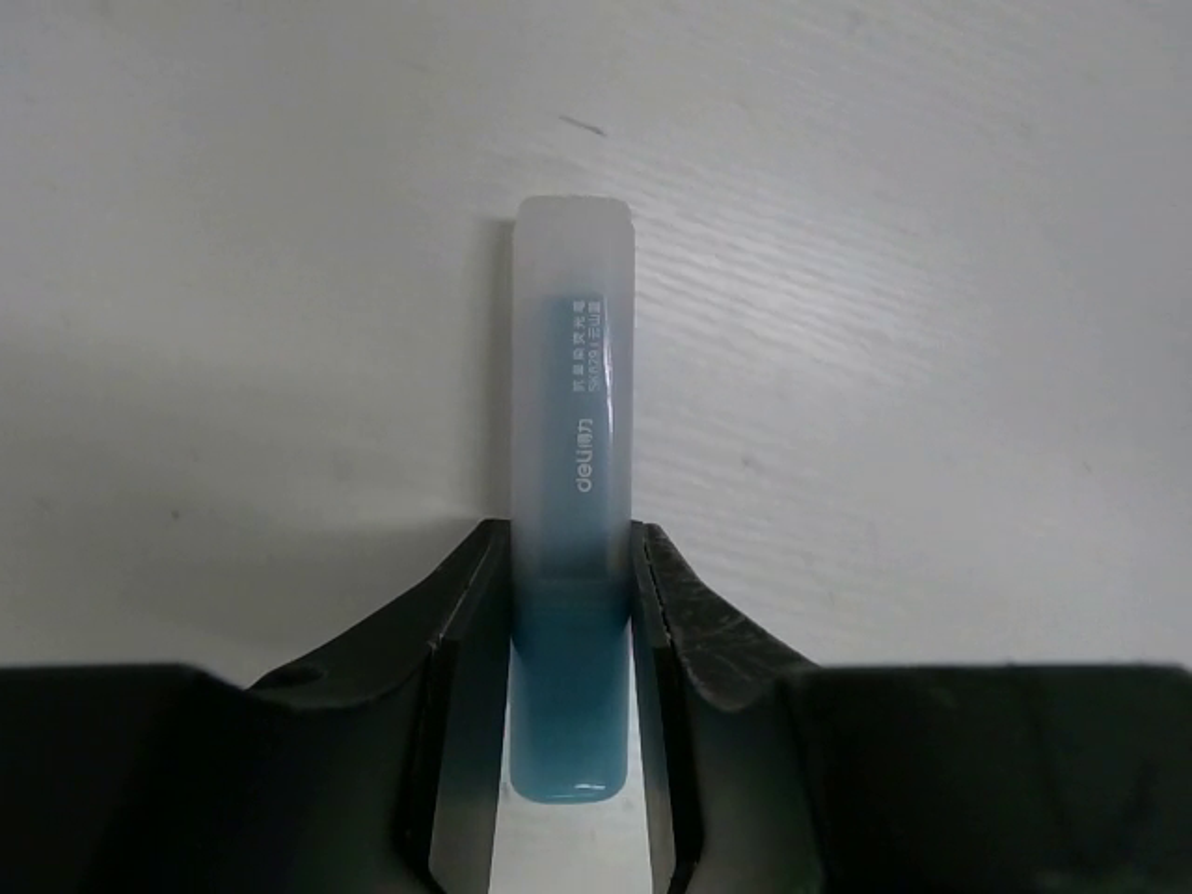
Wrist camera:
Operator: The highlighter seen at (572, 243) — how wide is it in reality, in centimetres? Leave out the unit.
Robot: 2.4
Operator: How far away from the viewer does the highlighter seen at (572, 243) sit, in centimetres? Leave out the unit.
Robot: 14.3
